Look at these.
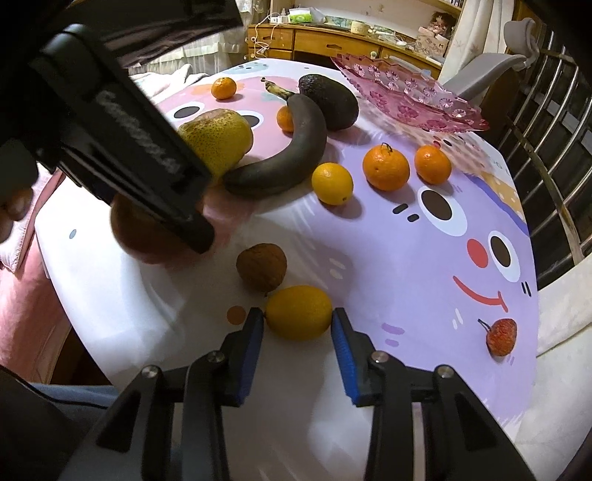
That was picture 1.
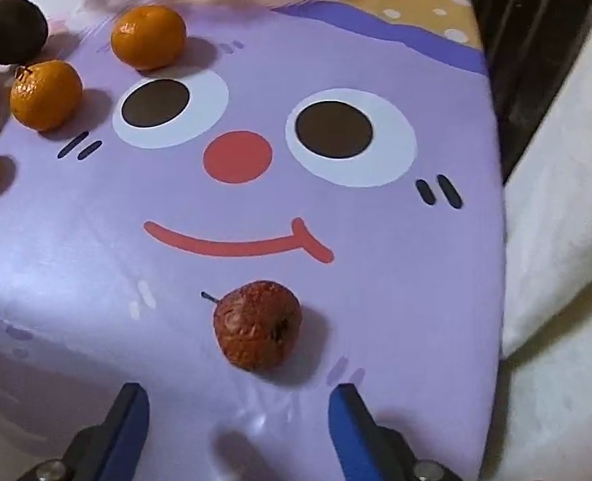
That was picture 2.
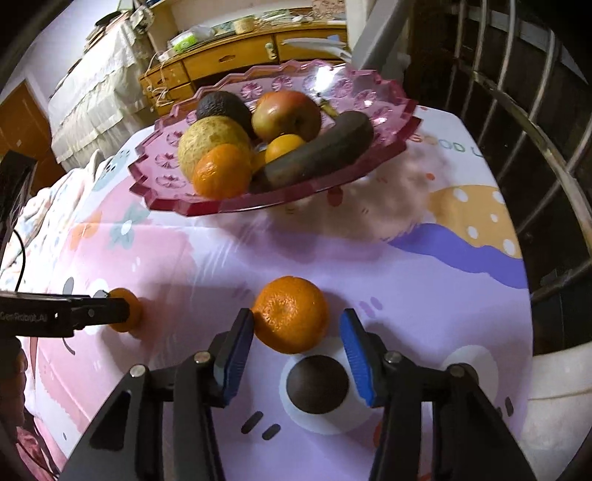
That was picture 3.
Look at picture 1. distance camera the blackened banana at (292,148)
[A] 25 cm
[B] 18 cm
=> [B]
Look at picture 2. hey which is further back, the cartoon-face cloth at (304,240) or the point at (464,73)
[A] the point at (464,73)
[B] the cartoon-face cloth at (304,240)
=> [A]
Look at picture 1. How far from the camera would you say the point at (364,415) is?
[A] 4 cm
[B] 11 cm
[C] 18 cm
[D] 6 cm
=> [B]
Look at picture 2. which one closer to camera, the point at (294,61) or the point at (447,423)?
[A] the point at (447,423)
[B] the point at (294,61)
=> [A]
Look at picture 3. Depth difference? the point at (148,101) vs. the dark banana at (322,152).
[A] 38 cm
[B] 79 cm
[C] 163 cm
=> [B]
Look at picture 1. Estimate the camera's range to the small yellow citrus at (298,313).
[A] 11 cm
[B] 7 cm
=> [A]
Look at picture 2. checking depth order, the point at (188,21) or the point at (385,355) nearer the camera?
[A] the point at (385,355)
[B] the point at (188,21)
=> [A]
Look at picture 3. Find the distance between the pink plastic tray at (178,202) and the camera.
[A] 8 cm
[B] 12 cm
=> [B]
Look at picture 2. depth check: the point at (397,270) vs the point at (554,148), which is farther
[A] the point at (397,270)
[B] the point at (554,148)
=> [A]
